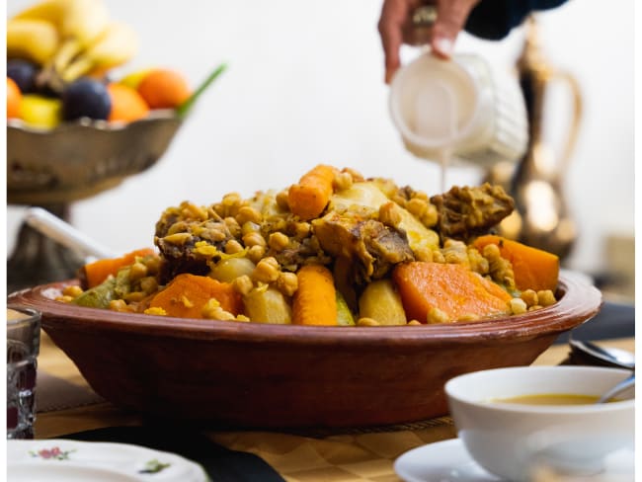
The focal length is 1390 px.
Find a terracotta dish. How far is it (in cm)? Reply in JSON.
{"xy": [295, 361], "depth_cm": 78.6}
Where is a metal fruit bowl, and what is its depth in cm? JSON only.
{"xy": [82, 157], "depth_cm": 132.7}
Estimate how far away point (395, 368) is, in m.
0.80
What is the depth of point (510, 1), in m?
1.45
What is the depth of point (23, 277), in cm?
137.3
